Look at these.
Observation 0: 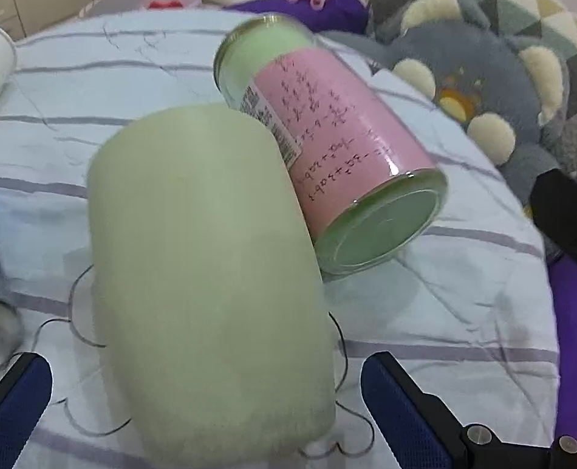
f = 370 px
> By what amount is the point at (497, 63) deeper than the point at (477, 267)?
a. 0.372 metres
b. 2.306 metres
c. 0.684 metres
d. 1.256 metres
a
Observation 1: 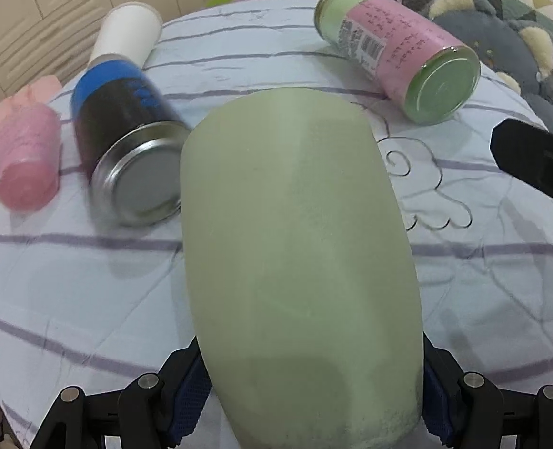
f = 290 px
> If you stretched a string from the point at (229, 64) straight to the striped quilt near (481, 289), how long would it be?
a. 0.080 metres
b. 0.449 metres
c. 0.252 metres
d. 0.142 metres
c
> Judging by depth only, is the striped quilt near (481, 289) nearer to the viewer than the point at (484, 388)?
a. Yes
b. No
b
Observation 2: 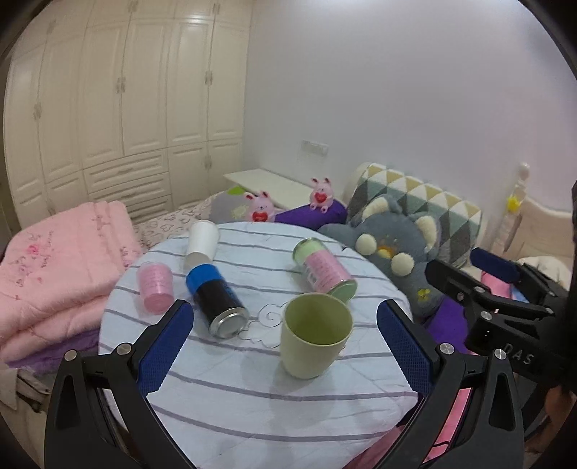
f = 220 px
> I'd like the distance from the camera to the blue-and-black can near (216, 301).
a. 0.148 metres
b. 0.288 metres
b
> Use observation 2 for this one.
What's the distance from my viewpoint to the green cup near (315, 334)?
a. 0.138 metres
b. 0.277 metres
b
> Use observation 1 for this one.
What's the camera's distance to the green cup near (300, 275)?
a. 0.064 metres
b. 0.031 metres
a
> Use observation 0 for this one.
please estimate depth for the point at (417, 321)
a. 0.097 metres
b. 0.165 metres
b
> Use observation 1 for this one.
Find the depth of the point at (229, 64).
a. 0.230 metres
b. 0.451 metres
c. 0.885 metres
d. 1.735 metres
a
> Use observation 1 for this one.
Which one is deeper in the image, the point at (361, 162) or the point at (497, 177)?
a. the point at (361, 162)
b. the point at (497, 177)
b
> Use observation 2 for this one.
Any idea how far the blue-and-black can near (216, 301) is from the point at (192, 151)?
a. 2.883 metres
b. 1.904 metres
b
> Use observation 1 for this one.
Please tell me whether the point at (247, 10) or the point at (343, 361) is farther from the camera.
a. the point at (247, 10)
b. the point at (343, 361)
a
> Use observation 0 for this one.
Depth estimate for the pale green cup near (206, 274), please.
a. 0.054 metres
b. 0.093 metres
b
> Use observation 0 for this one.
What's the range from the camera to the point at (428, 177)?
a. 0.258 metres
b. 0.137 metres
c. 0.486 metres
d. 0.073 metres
b
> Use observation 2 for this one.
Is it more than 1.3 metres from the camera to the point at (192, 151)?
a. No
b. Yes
b
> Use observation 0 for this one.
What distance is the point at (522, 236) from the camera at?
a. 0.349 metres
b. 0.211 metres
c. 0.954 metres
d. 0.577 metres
b
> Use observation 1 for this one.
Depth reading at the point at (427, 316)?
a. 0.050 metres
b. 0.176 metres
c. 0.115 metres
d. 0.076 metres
c
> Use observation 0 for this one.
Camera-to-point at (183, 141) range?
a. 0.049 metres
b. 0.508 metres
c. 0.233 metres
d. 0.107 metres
d
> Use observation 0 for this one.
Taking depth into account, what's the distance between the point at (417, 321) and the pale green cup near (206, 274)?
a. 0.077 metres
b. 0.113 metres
b
